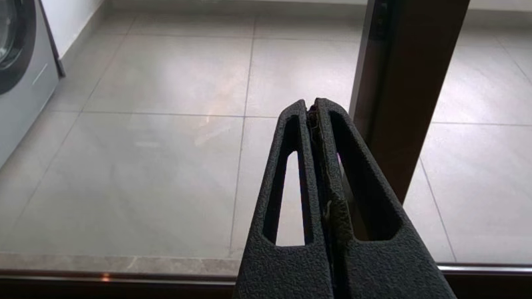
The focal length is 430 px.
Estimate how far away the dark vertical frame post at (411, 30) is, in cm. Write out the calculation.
Real span ≈ 12.2 cm
Opposite edges: (366, 16), (455, 44)
Span in pixels = √((455 - 366)² + (44 - 16)²) = 93 px
Depth = focal length × real span / span in pixels = 430 × 12.2 / 93 = 56.4 cm
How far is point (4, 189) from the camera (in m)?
1.297
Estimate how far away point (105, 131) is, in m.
1.509
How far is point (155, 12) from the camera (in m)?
2.144
